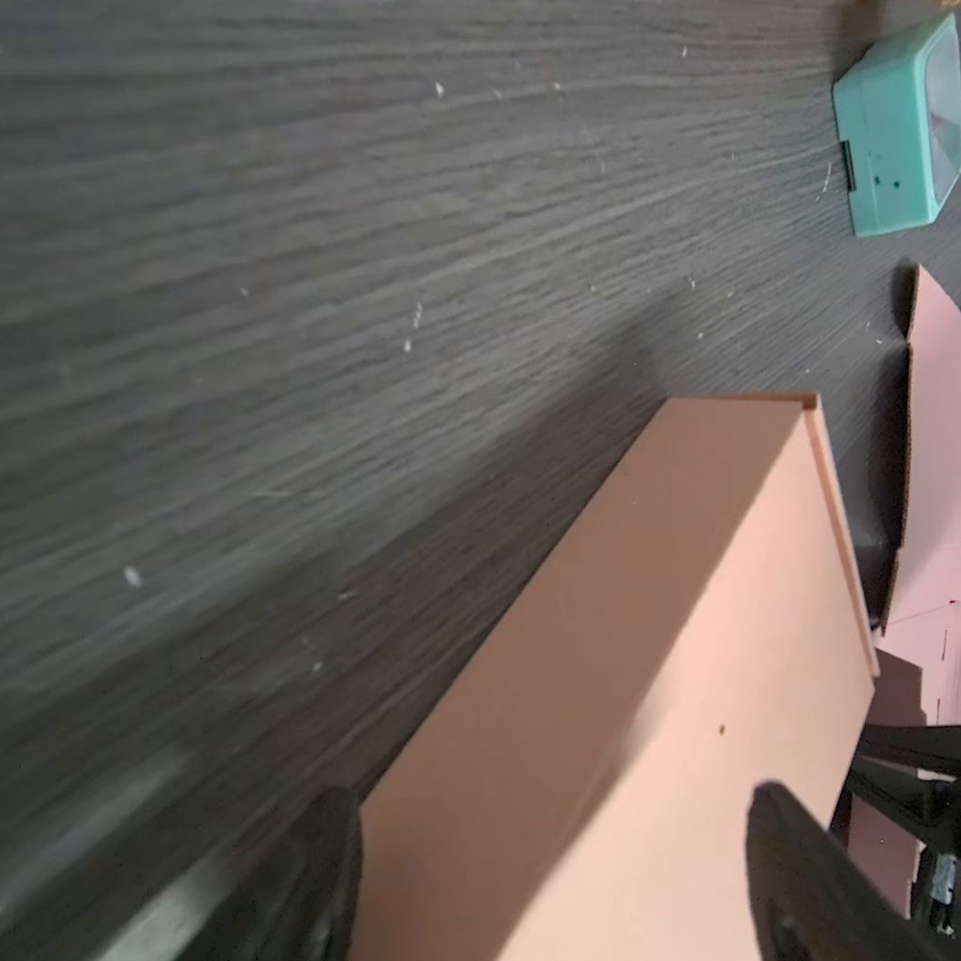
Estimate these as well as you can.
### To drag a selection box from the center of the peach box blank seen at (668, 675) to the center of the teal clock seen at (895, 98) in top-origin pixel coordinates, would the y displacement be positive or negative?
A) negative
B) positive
A

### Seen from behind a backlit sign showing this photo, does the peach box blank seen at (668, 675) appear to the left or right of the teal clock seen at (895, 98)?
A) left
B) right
B

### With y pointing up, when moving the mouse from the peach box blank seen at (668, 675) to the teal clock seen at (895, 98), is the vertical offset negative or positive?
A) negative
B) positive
B

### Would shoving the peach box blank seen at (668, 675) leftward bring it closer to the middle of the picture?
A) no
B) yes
B

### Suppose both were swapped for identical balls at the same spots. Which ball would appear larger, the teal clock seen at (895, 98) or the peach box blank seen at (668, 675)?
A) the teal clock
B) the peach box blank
B

